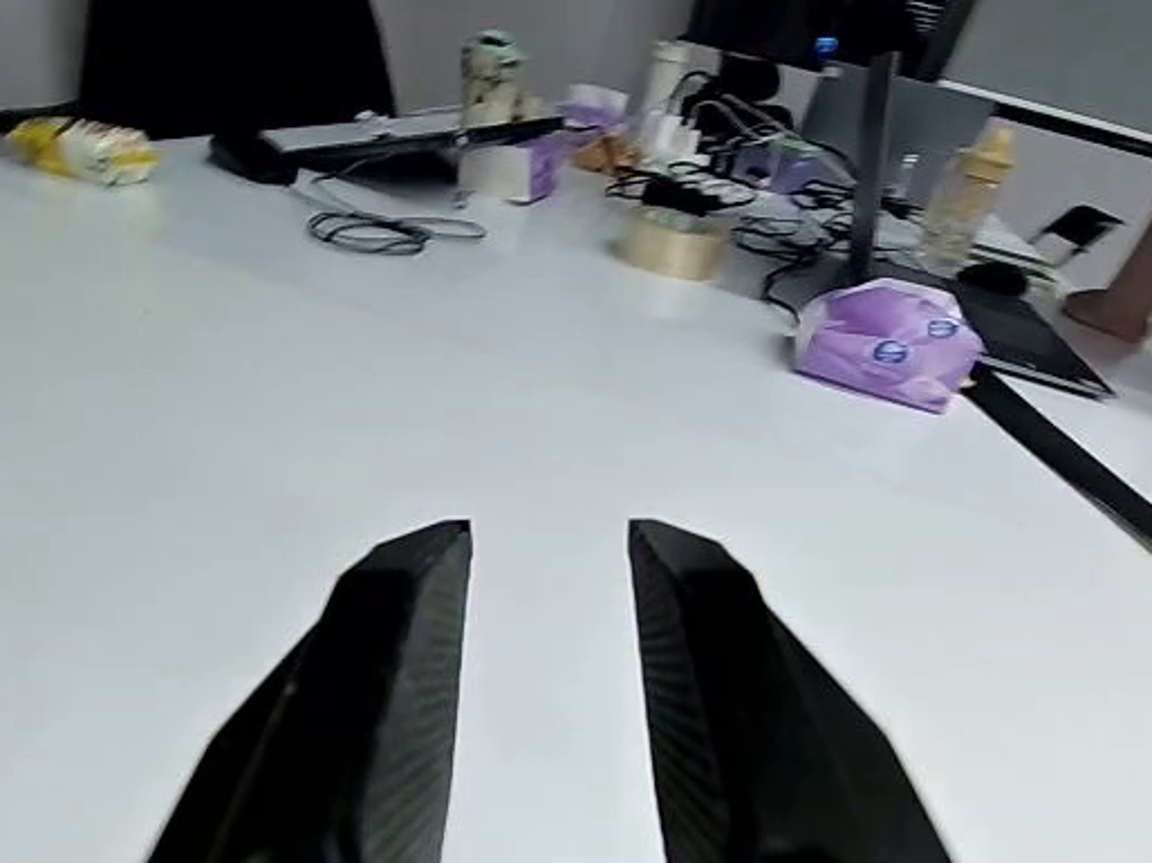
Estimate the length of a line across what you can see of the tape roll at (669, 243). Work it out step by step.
Actual size ≈ 10.3 cm
Opposite edges: (628, 231), (723, 257)
Size in pixels = √((723 - 628)² + (257 - 231)²) = 98 px
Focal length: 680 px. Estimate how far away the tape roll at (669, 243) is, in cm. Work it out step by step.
Distance from the camera = focal length × actual size / size in pixels = 680 × 10.3 / 98 = 71.5 cm
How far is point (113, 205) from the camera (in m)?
0.554
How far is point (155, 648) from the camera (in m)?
0.226
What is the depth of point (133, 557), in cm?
25.7
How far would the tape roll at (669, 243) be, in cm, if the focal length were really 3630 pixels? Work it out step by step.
Distance from the camera = focal length × actual size / size in pixels = 3630 × 10.3 / 98 = 381.5 cm
